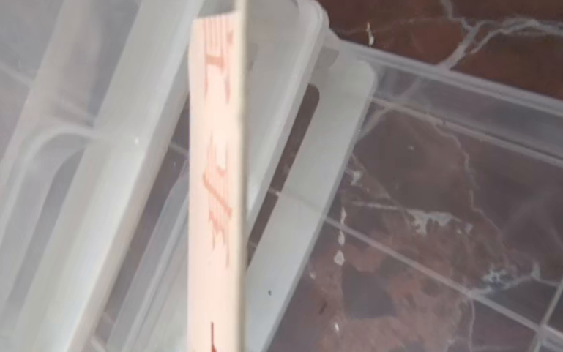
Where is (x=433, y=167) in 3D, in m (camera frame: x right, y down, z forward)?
(0.071, -0.003, 0.244)

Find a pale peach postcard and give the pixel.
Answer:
[213,194]

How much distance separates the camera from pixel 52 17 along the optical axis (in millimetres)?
121

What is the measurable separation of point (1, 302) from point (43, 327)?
18 mm

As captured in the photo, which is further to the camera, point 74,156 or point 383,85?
point 383,85

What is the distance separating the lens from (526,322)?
216 millimetres

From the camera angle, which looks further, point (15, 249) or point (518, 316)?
point (518, 316)

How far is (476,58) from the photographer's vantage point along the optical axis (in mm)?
244

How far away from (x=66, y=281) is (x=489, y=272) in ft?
0.575

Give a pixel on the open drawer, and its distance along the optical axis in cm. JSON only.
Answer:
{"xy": [498, 307], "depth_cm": 22.2}

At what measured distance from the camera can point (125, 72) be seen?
14.2 cm

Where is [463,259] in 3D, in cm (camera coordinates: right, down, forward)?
(8.0, 3.5, 23.1)

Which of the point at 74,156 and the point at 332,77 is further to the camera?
the point at 332,77

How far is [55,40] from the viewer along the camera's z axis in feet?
0.404

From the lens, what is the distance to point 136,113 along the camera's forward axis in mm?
143

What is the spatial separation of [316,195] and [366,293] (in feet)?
0.175

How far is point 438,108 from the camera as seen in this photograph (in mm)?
248

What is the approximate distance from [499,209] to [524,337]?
5.1cm

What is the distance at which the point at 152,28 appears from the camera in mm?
143
